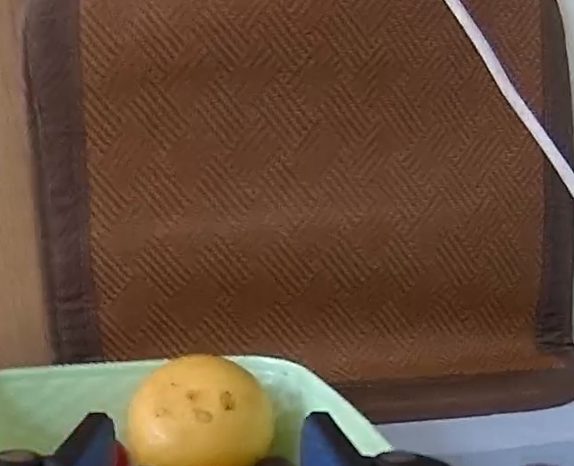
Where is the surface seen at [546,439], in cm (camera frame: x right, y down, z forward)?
(14.9, 11.3, 34.5)

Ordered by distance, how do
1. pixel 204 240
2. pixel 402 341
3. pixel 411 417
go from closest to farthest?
pixel 411 417, pixel 204 240, pixel 402 341

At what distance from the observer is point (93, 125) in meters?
0.406

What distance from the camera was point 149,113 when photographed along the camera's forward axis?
1.347 feet

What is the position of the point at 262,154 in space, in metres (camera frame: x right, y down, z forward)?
(-0.016, -0.051, 0.430)

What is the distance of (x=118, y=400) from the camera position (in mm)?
309

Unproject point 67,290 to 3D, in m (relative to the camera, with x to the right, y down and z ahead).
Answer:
(-0.145, 0.038, 0.426)

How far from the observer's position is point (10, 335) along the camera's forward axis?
435 millimetres

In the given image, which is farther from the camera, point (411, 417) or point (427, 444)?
point (411, 417)

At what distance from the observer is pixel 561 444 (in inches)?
13.20

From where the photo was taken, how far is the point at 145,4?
1.282 ft

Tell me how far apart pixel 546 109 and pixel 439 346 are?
19.0 centimetres

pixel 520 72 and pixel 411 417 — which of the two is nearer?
pixel 411 417

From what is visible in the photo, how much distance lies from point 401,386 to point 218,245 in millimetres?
153

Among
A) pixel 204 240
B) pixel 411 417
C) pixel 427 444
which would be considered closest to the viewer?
pixel 427 444

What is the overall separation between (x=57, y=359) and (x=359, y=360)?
0.208 meters

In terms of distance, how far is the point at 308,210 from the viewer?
43.9 centimetres

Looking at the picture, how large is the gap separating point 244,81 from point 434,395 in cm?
23.4

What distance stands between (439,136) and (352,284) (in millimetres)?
118

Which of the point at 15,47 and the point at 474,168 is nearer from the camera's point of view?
the point at 15,47

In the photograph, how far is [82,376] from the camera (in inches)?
12.09

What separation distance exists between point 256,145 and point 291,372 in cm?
17.0

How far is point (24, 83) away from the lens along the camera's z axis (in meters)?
0.393
